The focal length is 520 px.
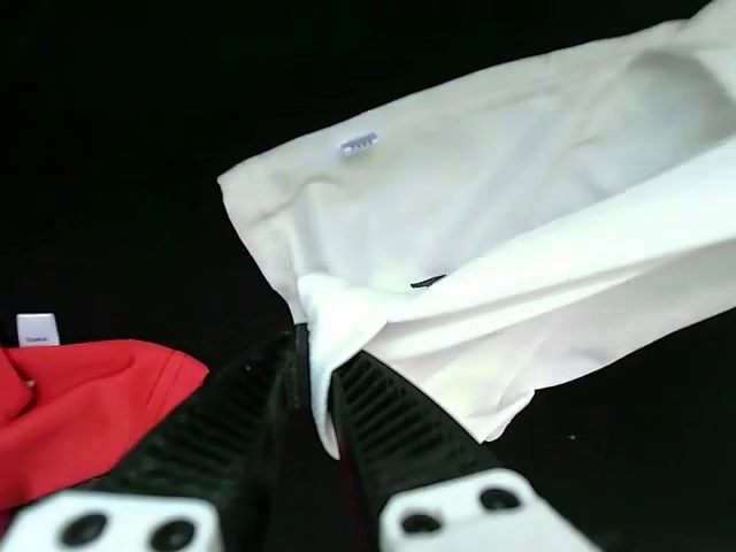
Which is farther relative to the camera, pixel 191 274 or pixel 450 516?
pixel 191 274

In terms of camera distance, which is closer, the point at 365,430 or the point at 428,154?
the point at 365,430

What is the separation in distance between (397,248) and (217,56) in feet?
0.391

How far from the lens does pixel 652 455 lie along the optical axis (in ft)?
0.757

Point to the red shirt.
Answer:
(81,404)

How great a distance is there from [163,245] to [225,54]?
93 millimetres

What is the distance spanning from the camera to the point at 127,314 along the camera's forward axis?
25.5cm

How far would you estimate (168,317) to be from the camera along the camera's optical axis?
25.2cm

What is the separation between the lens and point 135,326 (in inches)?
10.02

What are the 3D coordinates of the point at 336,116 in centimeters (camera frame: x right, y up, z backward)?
(-1.3, 6.9, -23.2)

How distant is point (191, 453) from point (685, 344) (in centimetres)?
21.5

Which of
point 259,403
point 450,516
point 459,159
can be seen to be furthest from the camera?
point 459,159

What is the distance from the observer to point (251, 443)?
3.68 inches

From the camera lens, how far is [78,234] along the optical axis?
0.253m

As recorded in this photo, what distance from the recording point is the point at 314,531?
0.252 meters

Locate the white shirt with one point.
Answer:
(484,243)

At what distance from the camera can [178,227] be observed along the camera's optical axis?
0.247 meters

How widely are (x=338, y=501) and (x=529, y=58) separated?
8.59 inches

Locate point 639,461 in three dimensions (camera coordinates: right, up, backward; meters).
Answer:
(0.121, -0.085, -0.232)
